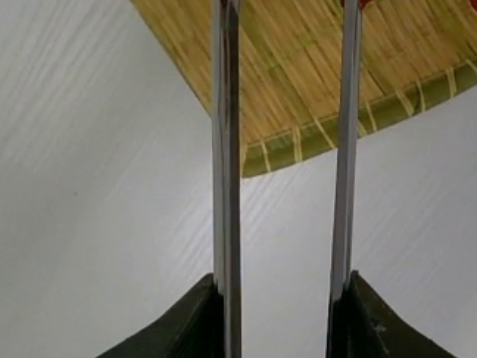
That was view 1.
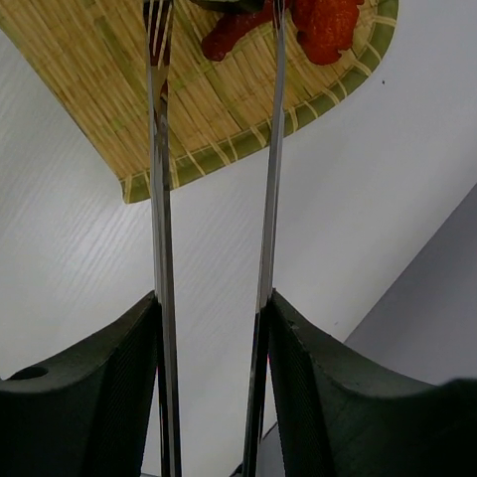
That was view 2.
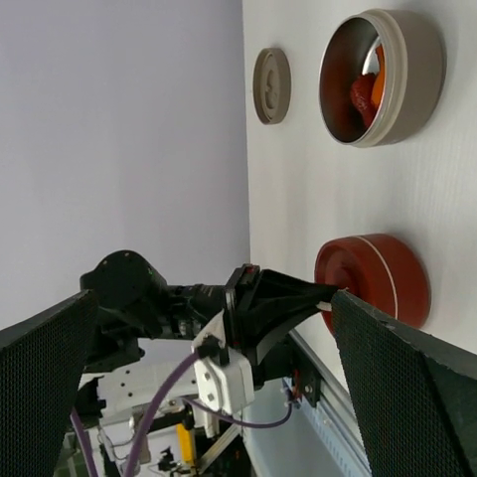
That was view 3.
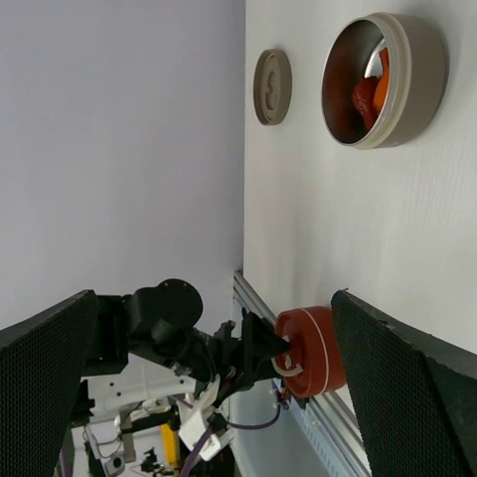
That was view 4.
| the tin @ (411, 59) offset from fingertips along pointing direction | 223 millimetres |
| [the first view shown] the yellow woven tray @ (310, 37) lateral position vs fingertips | Right: 12 millimetres |
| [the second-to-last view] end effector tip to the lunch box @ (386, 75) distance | 252 millimetres |
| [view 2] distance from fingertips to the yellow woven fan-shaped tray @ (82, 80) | 143 millimetres |
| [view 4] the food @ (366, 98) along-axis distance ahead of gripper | 272 millimetres |
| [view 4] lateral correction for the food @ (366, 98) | Right: 147 millimetres |
